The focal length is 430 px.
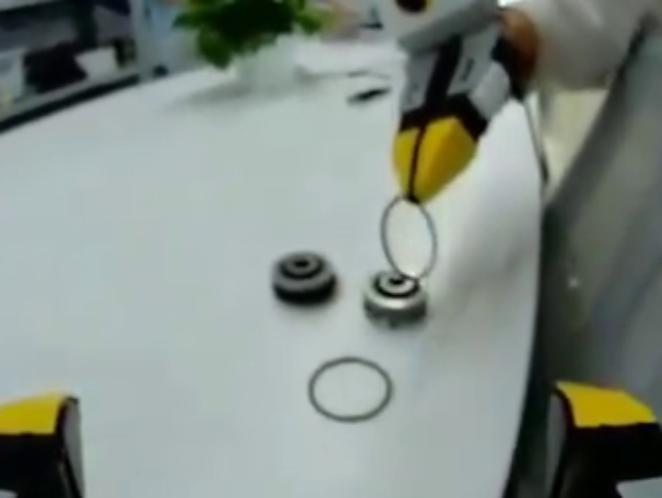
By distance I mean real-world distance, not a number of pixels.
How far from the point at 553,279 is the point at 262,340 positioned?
24.2cm

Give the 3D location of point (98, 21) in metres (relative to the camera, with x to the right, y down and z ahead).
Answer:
(-1.623, -1.553, 2.382)

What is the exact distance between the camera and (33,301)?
0.285 meters

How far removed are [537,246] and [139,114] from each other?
83.8 centimetres

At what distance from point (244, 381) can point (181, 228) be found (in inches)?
7.93

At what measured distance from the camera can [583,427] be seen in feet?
0.268

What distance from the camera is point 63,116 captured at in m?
0.947

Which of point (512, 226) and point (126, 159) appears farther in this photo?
point (126, 159)

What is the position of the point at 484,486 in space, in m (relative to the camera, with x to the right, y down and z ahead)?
(0.070, 0.109, 0.165)

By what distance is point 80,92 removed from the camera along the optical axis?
233.3 cm

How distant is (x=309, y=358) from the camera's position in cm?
24.4

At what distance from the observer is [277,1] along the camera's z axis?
0.805 meters

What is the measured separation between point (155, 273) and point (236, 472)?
0.627 ft

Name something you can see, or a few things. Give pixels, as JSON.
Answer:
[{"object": "loose ring", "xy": [350, 389]}]

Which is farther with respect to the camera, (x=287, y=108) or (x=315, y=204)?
(x=287, y=108)

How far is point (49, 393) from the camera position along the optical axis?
210 mm

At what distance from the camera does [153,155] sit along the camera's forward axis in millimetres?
585

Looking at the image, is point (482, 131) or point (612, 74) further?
point (612, 74)
